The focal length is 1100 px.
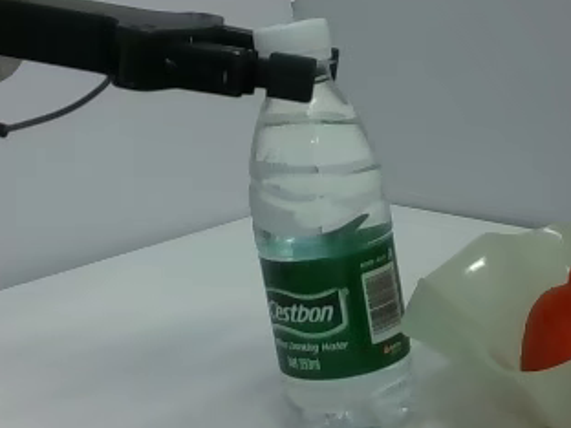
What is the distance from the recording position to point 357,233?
17.74 inches

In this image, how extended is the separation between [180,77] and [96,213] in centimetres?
50.0

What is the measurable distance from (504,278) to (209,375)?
6.78 inches

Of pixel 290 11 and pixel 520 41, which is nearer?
pixel 520 41

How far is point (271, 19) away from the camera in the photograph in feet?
3.18

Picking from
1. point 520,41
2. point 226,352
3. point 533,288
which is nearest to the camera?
point 533,288

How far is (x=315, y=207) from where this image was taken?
44.7 cm

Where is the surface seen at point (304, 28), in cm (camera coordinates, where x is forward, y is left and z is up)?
(44.2, -0.8, 7.4)

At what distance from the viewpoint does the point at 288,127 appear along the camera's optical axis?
45.0 cm

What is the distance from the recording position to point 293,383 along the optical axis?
473 mm

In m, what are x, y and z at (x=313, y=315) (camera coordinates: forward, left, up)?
(0.455, -0.012, -0.042)

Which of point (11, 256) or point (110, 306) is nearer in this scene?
point (110, 306)

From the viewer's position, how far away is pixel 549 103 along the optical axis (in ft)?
2.41

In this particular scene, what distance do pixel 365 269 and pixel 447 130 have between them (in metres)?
0.40

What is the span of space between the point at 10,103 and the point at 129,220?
13.8cm

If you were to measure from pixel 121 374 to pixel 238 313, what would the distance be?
0.325ft

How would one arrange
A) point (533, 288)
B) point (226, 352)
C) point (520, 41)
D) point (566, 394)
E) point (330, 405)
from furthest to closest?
point (520, 41) > point (226, 352) > point (533, 288) > point (330, 405) > point (566, 394)

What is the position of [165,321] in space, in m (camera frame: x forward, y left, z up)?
(0.725, 0.078, -0.070)

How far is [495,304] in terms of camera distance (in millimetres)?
540

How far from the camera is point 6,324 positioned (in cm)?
77.9

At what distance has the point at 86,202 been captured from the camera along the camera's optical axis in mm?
925

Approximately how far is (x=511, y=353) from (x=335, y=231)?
0.13m

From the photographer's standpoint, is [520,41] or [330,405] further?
[520,41]
